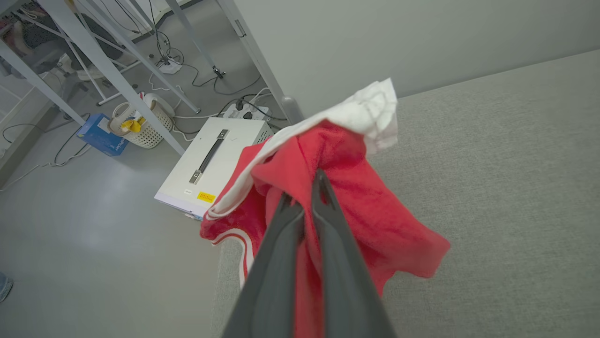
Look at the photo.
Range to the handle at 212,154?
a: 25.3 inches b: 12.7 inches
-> a
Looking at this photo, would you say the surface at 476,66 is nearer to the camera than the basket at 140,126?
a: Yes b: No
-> a
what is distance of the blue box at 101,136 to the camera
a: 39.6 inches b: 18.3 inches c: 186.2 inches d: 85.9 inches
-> a
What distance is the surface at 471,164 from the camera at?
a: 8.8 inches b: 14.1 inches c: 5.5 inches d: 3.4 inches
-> a
